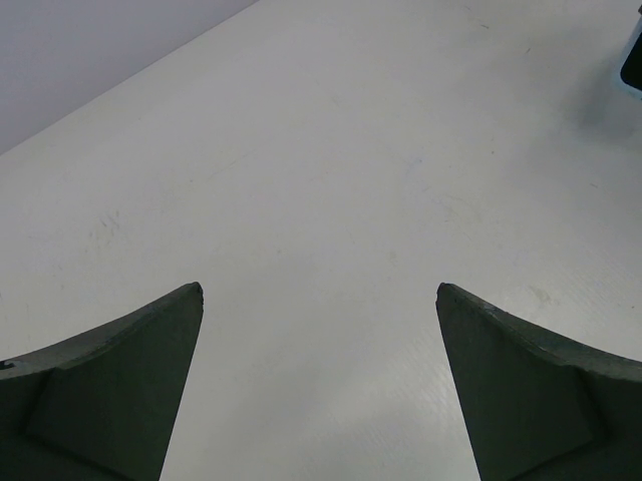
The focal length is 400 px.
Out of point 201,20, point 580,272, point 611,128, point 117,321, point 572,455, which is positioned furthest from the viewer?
point 201,20

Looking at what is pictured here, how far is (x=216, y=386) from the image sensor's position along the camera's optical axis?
0.374 meters

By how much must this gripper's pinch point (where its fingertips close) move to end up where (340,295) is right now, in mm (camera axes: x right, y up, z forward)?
(19, -30, 239)

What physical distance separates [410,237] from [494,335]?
1.000ft

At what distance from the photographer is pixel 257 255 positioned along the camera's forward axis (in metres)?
0.424

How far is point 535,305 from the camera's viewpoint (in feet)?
1.151

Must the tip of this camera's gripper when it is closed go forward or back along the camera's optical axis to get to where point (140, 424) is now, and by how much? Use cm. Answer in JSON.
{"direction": "back", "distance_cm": 5.0}

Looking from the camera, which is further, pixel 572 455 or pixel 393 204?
pixel 393 204

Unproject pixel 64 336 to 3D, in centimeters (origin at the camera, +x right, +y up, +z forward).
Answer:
(-28.3, -9.8, 42.7)

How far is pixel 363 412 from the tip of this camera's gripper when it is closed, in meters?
0.232

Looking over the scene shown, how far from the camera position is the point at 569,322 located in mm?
340

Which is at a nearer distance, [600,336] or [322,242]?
[600,336]

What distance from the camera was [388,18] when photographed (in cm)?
53.9

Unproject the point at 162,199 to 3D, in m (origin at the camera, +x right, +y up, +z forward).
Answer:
(-0.198, 0.058, 0.480)

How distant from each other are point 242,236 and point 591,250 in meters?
0.347

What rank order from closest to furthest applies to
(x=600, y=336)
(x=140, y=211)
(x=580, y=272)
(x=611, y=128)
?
(x=600, y=336) < (x=580, y=272) < (x=611, y=128) < (x=140, y=211)

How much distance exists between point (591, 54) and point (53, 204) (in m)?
0.689

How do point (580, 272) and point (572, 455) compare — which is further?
point (580, 272)

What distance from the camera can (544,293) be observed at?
0.354m

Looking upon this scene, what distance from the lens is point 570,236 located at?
0.370m

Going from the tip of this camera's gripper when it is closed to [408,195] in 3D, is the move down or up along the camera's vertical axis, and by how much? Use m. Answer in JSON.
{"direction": "up", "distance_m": 0.071}

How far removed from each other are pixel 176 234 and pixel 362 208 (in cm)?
21.7

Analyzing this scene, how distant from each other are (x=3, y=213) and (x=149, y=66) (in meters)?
0.291

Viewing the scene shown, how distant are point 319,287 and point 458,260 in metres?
0.139

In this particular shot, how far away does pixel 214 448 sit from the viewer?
35.0cm

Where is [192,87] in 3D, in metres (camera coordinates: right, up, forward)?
(-0.186, 0.226, 0.555)

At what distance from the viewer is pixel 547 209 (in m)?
0.385
